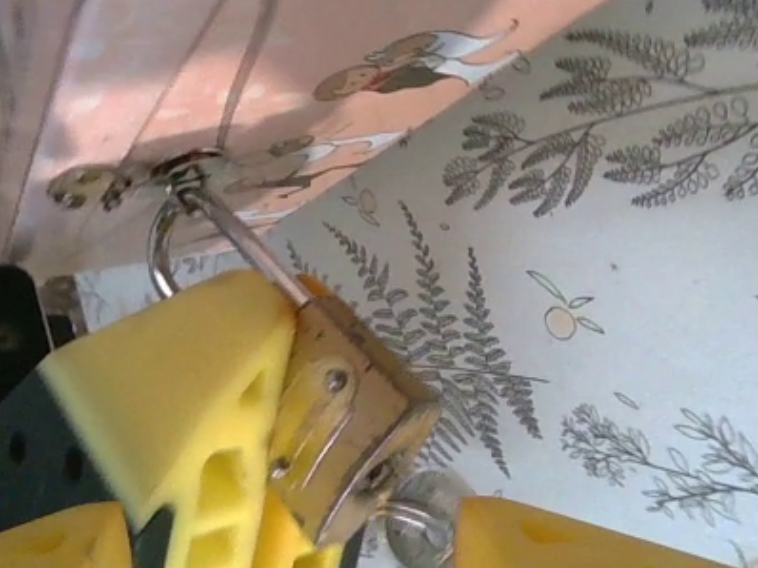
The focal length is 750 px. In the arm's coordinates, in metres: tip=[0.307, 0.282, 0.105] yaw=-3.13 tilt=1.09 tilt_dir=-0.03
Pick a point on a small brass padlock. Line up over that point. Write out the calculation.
Small brass padlock: pixel (359, 406)
Where the gripper would land: (737, 353)
Error right in the image ~ -0.010 m
Error up in the image ~ 0.007 m (as if seen from straight overhead; perspective puts the point's pixel below the landing spot)
Image right, in the arm's axes = (cos(yaw), sin(yaw)) = (cos(-3.13), sin(-3.13)) = (-1.000, -0.012)
Image up, in the arm's axes = (-sin(yaw), cos(yaw)) = (0.012, -1.000)
Move = error right * image right + error up * image up = -0.010 * (-1.000, -0.012) + 0.007 * (0.012, -1.000) = (0.010, -0.007) m
Target = tip + move = (0.307, 0.282) + (0.010, -0.007) = (0.317, 0.275) m
Distance to move = sqrt(0.010**2 + (-0.007)**2) = 0.012 m
Already lined up (within 0.02 m)? 0.012 < 0.02, so yes
